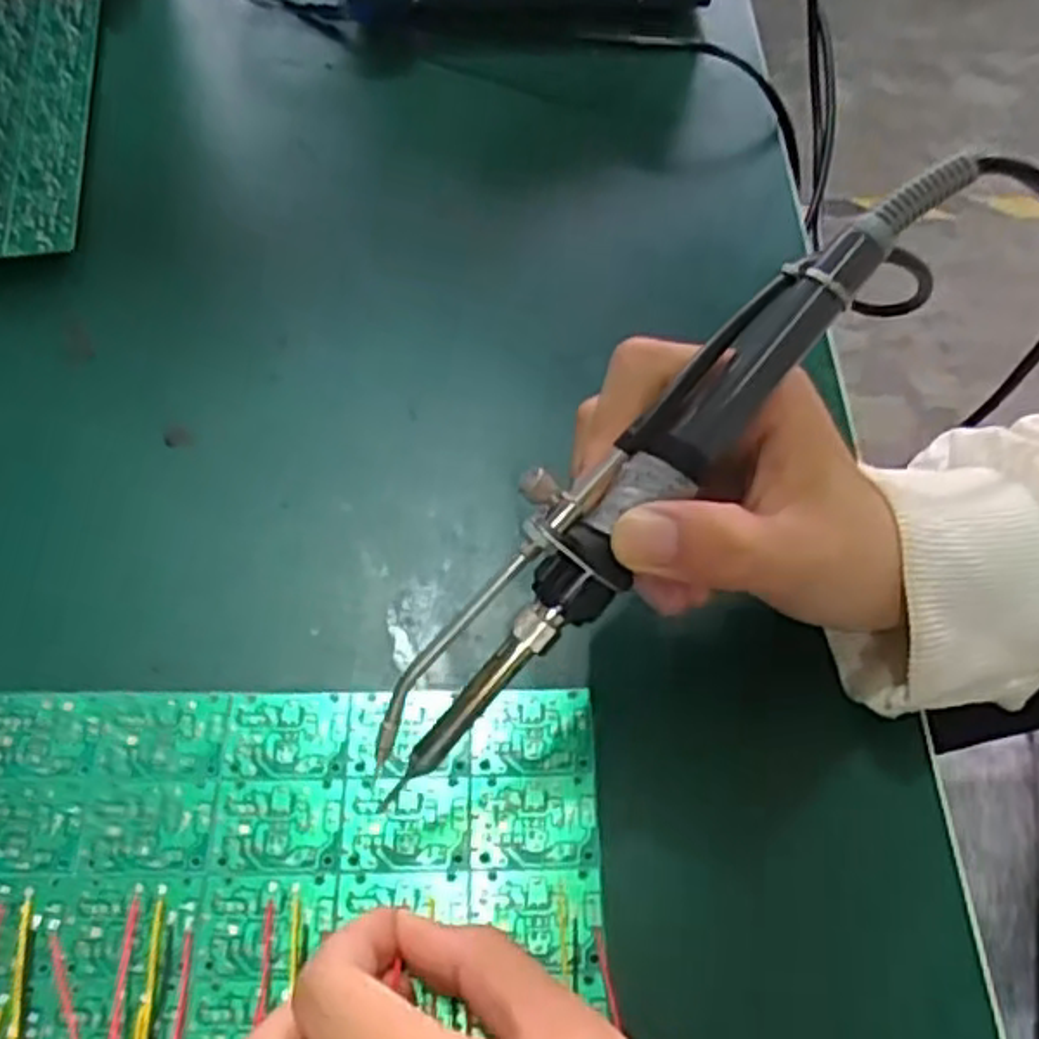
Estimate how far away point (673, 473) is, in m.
0.23
